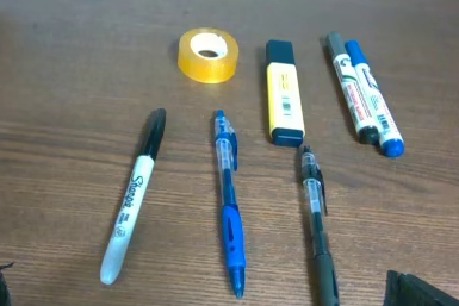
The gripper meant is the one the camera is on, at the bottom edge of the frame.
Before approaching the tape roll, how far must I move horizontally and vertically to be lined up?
5 mm to the right and 8 mm up.
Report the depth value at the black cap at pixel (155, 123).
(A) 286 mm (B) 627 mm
A
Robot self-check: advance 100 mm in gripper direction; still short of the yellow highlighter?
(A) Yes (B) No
A
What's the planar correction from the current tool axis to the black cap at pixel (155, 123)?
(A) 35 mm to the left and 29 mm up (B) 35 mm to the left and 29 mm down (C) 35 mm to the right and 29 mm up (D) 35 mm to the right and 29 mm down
B
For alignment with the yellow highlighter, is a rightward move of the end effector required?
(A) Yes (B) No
A
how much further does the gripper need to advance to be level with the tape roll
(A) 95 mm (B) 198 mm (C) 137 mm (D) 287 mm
D
